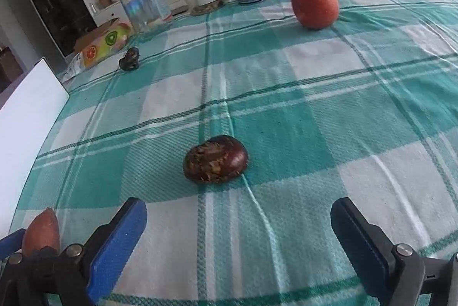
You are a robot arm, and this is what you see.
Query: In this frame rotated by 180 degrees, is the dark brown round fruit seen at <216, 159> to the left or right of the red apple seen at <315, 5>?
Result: right
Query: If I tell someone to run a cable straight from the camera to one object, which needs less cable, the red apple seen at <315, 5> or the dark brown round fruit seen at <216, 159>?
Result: the dark brown round fruit
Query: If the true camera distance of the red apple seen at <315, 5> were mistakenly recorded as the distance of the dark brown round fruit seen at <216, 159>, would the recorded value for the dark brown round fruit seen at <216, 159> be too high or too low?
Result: too high
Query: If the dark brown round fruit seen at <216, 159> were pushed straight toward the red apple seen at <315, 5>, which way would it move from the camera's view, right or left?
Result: right
